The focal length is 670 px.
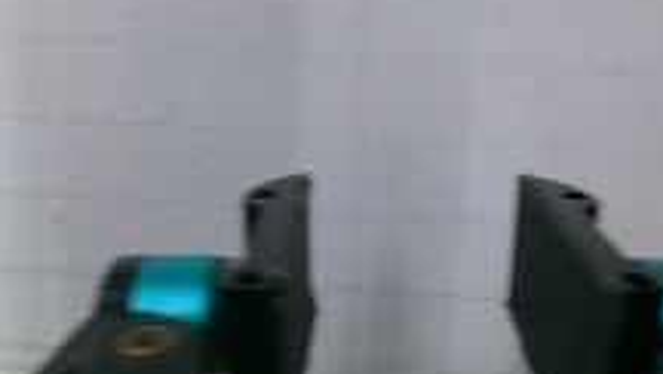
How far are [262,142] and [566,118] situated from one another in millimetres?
77

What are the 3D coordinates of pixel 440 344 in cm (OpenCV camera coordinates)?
(2.8, 4.1, 17.1)

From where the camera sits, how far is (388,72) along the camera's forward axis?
16.7 centimetres

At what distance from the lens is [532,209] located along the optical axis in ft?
0.352

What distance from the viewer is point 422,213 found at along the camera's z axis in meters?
0.169

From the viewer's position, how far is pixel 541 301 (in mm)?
97

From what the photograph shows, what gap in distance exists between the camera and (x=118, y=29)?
0.168 meters

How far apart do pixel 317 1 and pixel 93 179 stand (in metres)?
0.072

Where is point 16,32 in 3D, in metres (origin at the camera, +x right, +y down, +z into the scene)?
(-0.079, -0.039, 0.169)

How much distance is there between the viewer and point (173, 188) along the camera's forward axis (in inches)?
6.72

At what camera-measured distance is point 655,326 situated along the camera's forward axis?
0.245 ft

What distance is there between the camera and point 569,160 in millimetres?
167

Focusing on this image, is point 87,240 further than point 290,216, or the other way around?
point 87,240

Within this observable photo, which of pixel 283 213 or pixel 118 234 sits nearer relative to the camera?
pixel 283 213

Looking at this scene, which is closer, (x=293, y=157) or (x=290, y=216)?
(x=290, y=216)

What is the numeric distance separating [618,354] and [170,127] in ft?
0.408

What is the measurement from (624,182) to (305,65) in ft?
0.281

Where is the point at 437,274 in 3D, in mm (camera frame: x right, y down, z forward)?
(27, 22, 170)

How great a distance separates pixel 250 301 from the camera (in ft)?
0.252

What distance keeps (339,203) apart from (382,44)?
0.135 feet
